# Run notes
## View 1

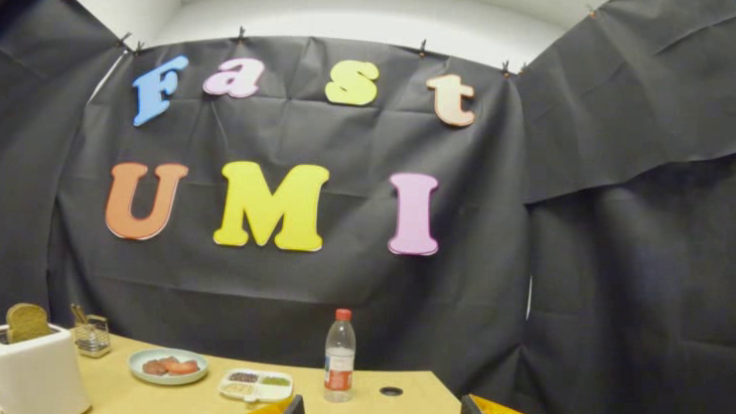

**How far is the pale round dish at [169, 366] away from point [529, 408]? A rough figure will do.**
108 centimetres

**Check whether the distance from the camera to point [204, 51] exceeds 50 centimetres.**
yep

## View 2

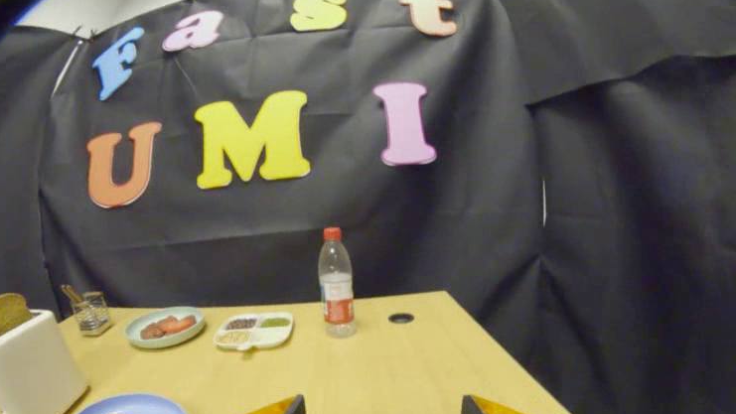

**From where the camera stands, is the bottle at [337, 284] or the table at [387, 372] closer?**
the table

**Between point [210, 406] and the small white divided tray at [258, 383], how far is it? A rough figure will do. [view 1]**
15 centimetres

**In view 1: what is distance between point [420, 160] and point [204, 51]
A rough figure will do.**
112 centimetres

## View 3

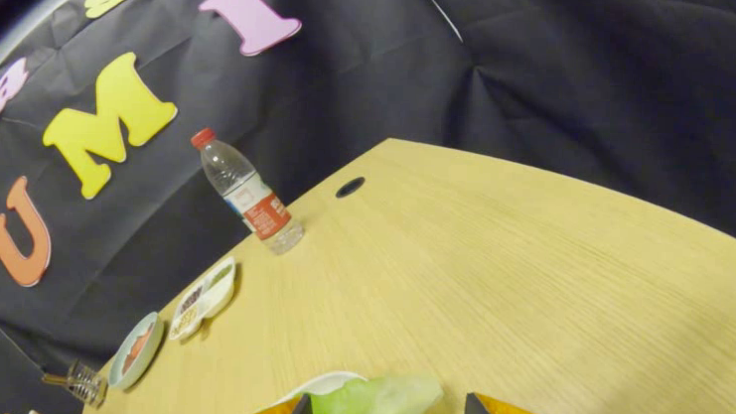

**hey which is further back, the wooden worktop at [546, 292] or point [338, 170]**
point [338, 170]

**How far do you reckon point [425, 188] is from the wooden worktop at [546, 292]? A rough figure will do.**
26 centimetres

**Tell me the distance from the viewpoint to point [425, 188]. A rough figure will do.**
41 centimetres

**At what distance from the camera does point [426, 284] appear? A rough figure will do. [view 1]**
102 centimetres

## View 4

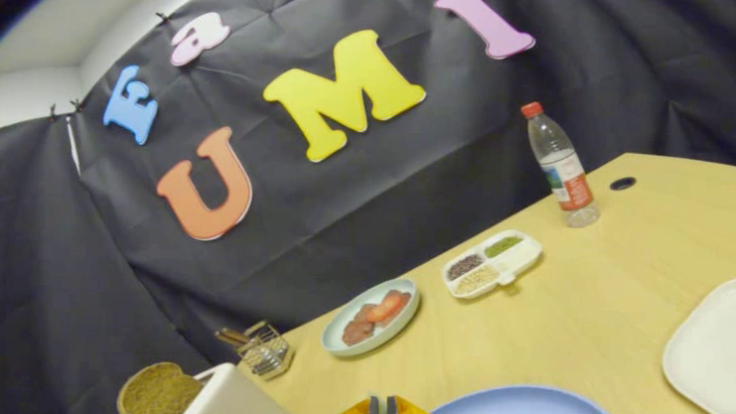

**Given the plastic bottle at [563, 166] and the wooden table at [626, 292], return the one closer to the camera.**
the wooden table

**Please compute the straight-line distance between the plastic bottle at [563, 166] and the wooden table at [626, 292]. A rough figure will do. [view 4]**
25 centimetres

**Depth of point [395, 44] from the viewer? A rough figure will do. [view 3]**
75 centimetres

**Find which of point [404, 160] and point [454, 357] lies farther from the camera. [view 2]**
point [404, 160]

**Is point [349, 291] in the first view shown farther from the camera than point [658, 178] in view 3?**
yep

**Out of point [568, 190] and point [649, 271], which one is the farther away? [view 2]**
point [568, 190]

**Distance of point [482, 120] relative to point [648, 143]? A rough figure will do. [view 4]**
55 centimetres

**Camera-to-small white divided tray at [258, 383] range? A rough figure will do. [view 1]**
58 centimetres

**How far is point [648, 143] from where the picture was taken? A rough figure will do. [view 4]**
67 centimetres

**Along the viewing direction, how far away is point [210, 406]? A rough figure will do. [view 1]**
44 centimetres

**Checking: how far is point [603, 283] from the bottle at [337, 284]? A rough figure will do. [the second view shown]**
64 centimetres

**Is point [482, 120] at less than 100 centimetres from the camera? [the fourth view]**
yep

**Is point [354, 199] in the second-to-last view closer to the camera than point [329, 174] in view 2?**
yep

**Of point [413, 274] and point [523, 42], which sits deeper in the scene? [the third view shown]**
point [523, 42]

